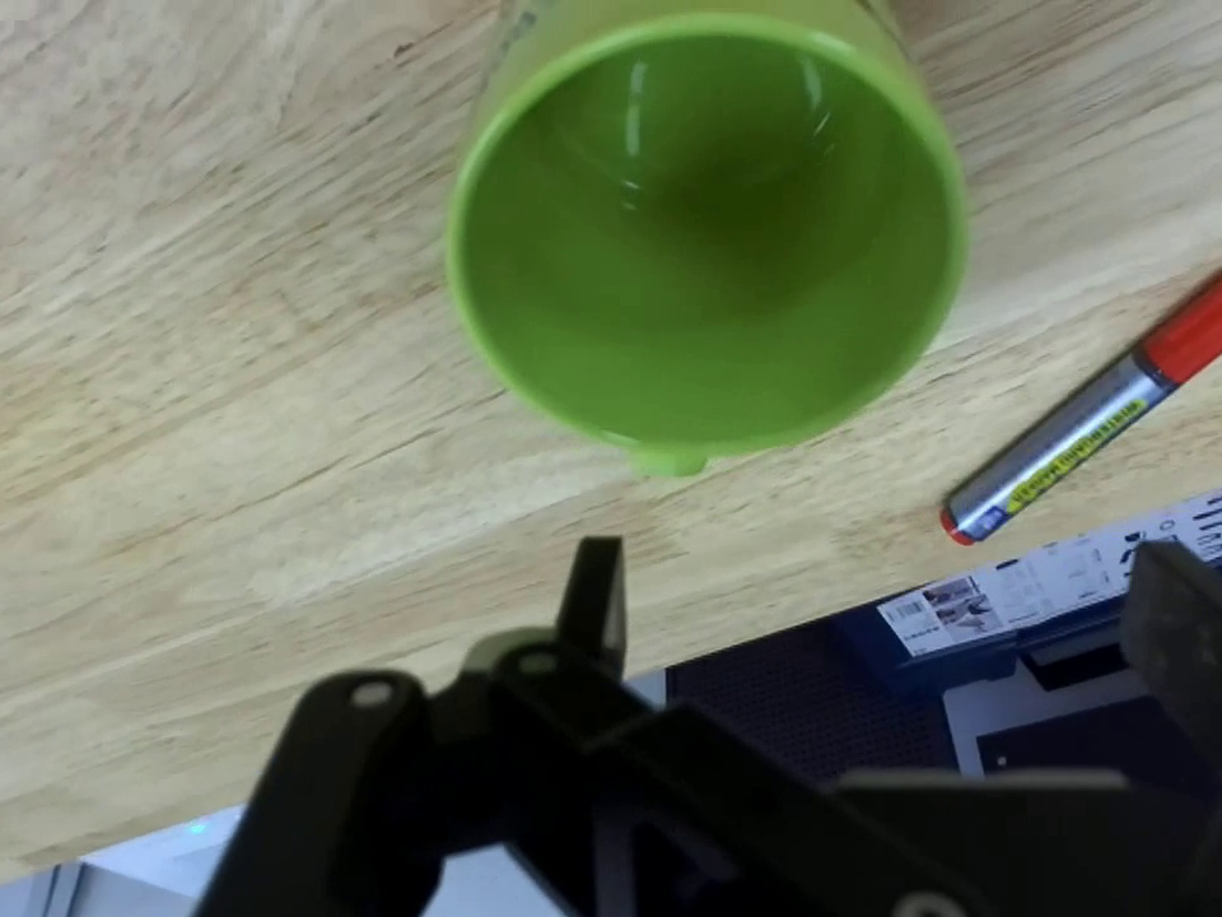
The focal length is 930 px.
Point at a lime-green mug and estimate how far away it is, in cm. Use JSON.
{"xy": [709, 208], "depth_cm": 23.9}
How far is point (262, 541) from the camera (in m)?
0.35
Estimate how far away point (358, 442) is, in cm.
31.3
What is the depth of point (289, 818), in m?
0.09
